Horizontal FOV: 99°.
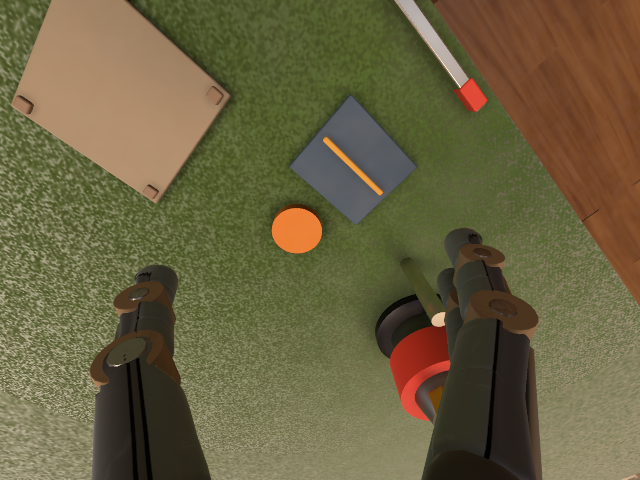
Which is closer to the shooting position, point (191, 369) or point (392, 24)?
point (392, 24)

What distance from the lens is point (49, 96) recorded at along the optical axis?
24.3 cm

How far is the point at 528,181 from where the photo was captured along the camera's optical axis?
306 millimetres

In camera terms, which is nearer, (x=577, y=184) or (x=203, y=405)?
(x=203, y=405)

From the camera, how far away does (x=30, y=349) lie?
39.1 cm

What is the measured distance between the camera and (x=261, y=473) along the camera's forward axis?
57.8 centimetres

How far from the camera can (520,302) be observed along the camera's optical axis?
7.0 centimetres

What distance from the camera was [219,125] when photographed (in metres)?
0.27

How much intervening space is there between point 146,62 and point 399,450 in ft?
2.40

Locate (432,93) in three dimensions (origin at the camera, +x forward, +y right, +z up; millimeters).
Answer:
(262, 107, 140)

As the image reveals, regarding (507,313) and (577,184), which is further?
(577,184)

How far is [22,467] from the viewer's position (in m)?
0.53

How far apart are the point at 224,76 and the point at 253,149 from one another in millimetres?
67

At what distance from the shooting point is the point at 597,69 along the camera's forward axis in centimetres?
92.9

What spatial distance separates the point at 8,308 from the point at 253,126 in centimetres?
40.5

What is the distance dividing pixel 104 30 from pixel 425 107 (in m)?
0.28

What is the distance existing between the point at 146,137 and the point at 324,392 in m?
0.44

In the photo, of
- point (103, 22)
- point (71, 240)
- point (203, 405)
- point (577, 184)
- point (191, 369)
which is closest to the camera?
point (103, 22)

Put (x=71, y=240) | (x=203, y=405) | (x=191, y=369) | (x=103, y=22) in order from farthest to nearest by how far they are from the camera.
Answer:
(x=203, y=405), (x=191, y=369), (x=71, y=240), (x=103, y=22)

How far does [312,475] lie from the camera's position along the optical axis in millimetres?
590

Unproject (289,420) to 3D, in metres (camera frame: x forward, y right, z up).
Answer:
(0.495, -0.055, -0.326)

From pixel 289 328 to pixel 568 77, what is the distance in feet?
4.10

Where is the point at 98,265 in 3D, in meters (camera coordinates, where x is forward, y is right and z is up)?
(0.333, -0.269, -0.031)
